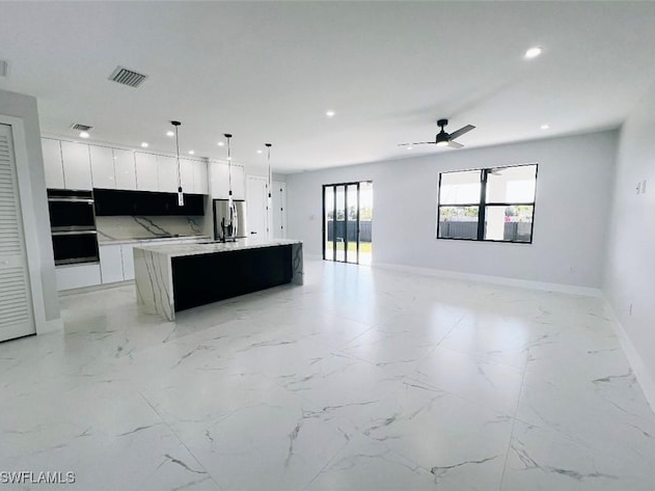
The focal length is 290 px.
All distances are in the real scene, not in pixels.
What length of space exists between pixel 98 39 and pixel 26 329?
330 centimetres

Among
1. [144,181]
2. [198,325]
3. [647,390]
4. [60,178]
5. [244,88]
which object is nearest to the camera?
[647,390]

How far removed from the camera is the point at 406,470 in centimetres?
159

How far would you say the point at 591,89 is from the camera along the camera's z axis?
10.3 ft

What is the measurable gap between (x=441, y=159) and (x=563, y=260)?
3.03 metres

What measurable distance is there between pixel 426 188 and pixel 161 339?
593 centimetres

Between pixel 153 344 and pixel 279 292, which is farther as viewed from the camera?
pixel 279 292

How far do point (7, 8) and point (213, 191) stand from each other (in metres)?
5.21

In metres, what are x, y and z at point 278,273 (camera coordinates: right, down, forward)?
(-0.96, 0.55, 5.69)

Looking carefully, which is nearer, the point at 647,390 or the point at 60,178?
the point at 647,390

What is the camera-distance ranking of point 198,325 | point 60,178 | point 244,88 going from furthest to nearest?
point 60,178
point 198,325
point 244,88

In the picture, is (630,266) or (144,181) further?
(144,181)

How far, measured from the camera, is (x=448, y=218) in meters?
6.53

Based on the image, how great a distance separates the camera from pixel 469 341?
3205 millimetres

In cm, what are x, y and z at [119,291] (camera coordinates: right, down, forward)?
(-390, 86, 544)

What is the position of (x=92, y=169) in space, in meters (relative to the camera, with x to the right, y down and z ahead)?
(-4.33, -1.40, 5.35)

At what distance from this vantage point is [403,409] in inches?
81.8

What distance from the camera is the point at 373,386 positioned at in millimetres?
2360

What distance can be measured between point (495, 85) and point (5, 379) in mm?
5374

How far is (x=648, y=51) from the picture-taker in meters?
2.37

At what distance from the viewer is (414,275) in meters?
6.72

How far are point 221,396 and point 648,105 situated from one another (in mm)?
4991

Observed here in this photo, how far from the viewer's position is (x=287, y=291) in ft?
17.4
